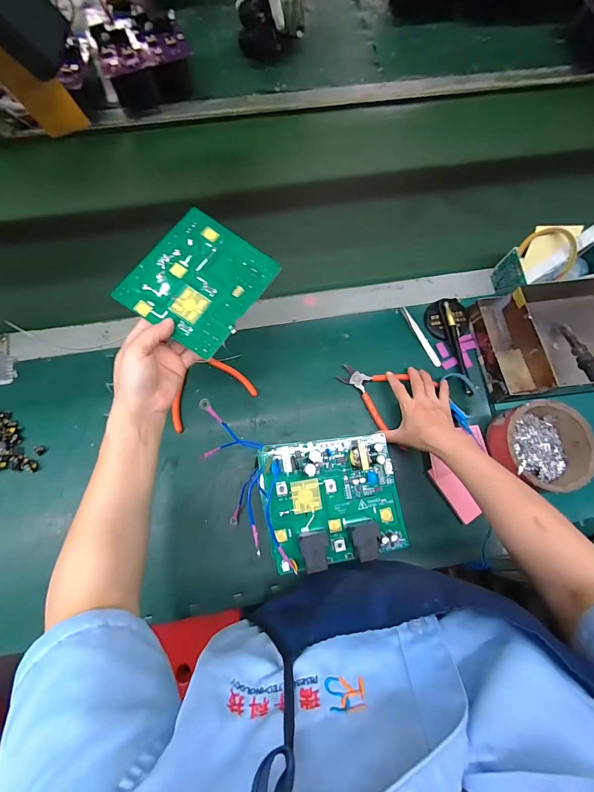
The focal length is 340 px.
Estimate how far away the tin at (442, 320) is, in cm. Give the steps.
Opposite edges: (423, 319), (468, 319)
True span parallel to the image plane ≈ 7.3 cm
Apparent span = 468 − 423 = 45 px
Depth = focal length × true span ÷ apparent span = 340 × 7.3 ÷ 45 = 55.2 cm
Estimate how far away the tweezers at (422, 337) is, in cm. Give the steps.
Opposite edges: (402, 307), (439, 367)
True span parallel to the image plane ≈ 11.5 cm
Apparent span = √((439 − 402)² + (367 − 307)²) = 70 px
Depth = focal length × true span ÷ apparent span = 340 × 11.5 ÷ 70 = 55.9 cm
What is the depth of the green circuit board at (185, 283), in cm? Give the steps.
Opposite edges: (227, 228), (152, 324)
True span parallel to the image plane ≈ 12.5 cm
Apparent span = √((227 − 152)² + (324 − 228)²) = 122 px
Depth = focal length × true span ÷ apparent span = 340 × 12.5 ÷ 122 = 34.8 cm
